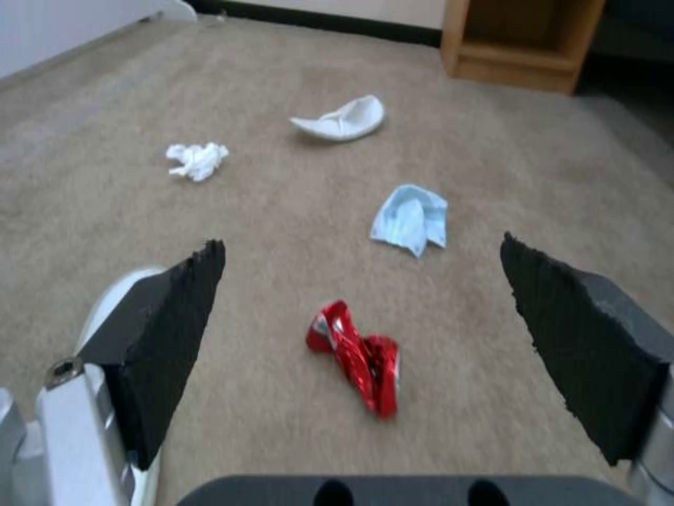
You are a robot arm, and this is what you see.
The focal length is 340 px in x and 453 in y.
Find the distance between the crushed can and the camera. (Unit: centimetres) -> 36.2 centimetres
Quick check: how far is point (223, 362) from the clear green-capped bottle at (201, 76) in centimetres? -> Clear green-capped bottle not visible
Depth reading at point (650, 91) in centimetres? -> 119.7 centimetres
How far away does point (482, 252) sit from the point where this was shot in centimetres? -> 55.3 centimetres
